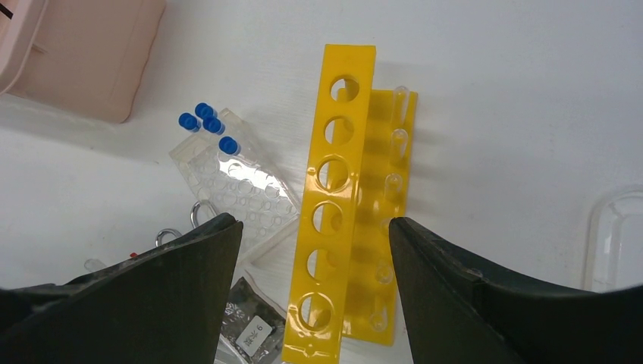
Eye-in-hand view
If the small packet at column 253, row 324 moves right, does it get farther from the gripper?
(1) Yes (2) No
=> 2
Which of the white lid at column 615, row 246 and the yellow holed rack at column 356, row 187 is the more distant one from the gripper's fingertips?
(1) the white lid (2) the yellow holed rack
=> 1
Judging by the image, which way, down or up, should the white lid at column 615, row 246 go to reach the small packet at column 253, row 324?
(1) up (2) down
=> 2
